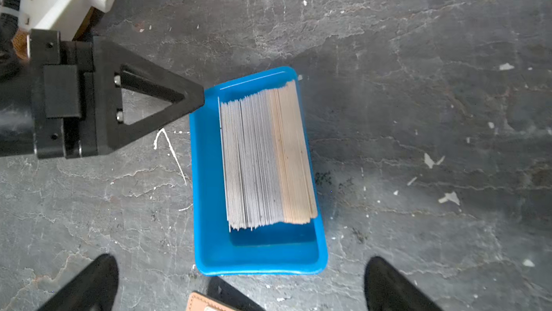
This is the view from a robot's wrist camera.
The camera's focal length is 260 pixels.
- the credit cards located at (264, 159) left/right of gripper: right
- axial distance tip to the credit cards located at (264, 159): 88 millimetres
